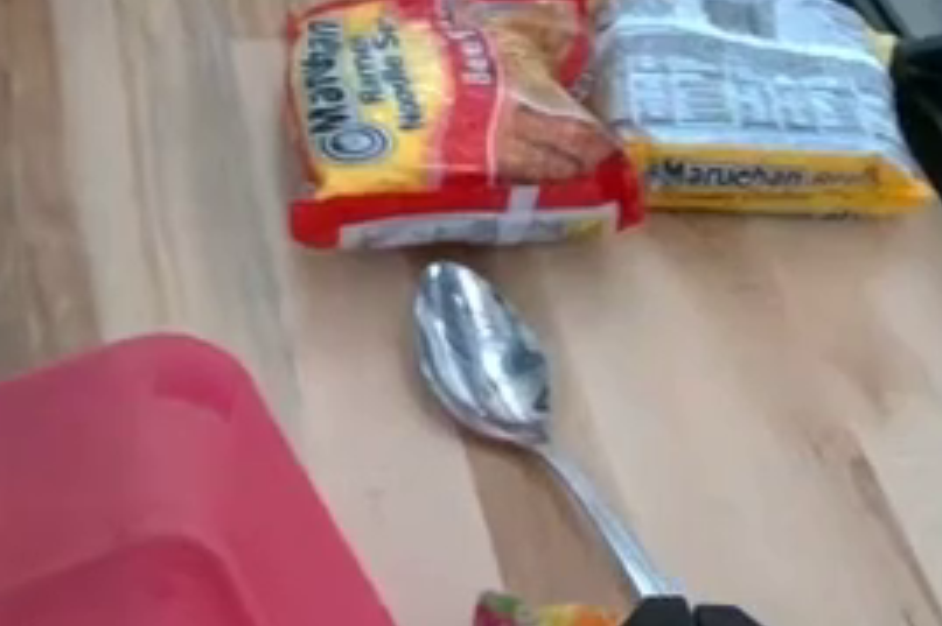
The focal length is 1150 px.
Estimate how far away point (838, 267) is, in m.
0.428
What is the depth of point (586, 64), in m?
0.420
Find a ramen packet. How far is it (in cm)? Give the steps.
Pixel: (460, 152)
Edge pixels: (288, 117), (586, 109)
Span in the image = √((586 − 288)² + (117 − 109)²) = 298 px
Real span ≈ 9.5 cm
Depth = focal length × real span ÷ span in the image = 1150 × 9.5 ÷ 298 = 36.7 cm
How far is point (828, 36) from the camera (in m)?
0.451
